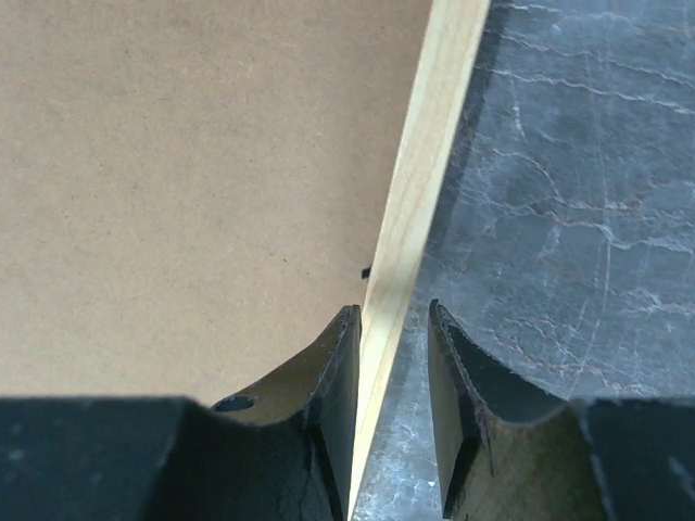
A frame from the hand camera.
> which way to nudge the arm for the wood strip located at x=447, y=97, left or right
right
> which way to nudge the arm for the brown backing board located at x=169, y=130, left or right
left
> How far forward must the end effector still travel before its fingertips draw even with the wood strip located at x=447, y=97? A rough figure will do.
4 centimetres
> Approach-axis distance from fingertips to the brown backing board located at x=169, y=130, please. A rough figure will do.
6 centimetres
